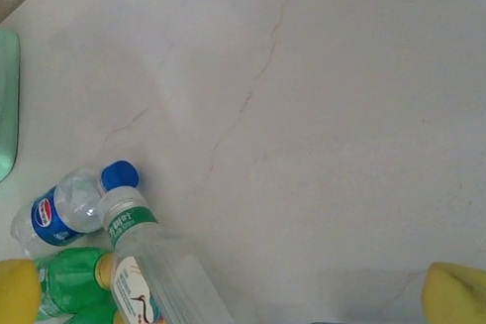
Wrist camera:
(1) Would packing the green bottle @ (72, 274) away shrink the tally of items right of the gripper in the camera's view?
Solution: No.
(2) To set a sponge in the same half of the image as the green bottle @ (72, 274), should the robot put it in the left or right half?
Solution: Left.
